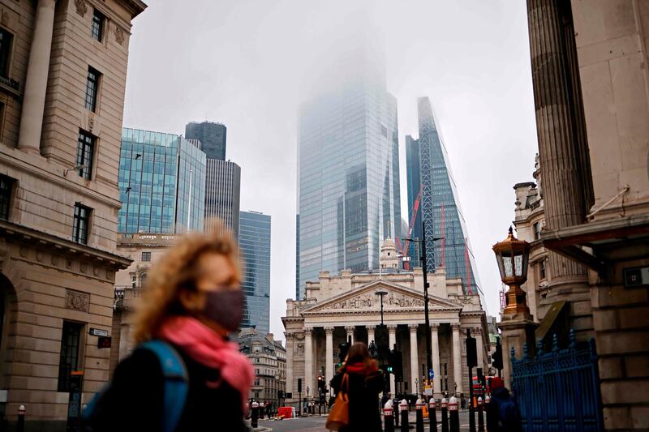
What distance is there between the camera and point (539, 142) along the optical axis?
16.4 meters

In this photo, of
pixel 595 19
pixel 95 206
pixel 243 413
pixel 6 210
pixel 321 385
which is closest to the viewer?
pixel 243 413

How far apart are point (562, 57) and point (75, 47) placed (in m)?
20.4

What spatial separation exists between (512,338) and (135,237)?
5997 cm

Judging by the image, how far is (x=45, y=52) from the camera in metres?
25.0

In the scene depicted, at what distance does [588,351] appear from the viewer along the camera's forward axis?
34.2ft

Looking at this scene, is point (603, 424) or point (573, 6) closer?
point (603, 424)

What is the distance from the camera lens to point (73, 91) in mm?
26578

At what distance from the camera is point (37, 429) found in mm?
22469

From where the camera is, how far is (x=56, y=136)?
25.3 m

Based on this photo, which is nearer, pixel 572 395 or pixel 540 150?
pixel 572 395

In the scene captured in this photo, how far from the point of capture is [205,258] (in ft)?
9.19

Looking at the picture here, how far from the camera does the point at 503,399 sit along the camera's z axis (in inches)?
344

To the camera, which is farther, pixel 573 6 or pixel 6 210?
pixel 6 210

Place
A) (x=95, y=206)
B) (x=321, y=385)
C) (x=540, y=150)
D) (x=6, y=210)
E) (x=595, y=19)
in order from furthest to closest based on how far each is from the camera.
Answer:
1. (x=321, y=385)
2. (x=95, y=206)
3. (x=6, y=210)
4. (x=540, y=150)
5. (x=595, y=19)

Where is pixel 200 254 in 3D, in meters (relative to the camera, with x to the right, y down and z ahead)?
(-0.56, 0.18, 2.80)

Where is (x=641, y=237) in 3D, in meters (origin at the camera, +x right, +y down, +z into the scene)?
(5.31, 0.35, 10.41)

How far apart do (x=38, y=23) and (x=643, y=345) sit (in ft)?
81.0

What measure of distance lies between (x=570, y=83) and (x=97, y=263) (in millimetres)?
19907

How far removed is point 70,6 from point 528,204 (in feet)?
147

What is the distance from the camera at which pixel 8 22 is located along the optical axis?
80.3 ft

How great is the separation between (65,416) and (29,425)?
1940mm

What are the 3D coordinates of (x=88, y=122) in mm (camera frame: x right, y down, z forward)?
(-10456, -4125, 27453)
